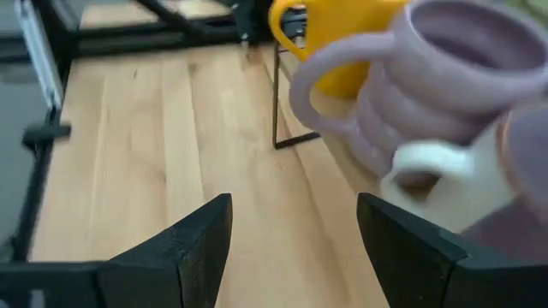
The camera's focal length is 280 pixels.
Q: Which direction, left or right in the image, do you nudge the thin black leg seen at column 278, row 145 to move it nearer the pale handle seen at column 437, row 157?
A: Right.
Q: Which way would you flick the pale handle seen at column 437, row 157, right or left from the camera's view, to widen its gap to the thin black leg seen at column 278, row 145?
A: Right.
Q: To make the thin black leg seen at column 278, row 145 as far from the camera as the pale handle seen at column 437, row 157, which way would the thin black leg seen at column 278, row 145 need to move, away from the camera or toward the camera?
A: Toward the camera.
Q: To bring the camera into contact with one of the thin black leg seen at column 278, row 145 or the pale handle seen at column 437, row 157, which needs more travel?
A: The thin black leg.
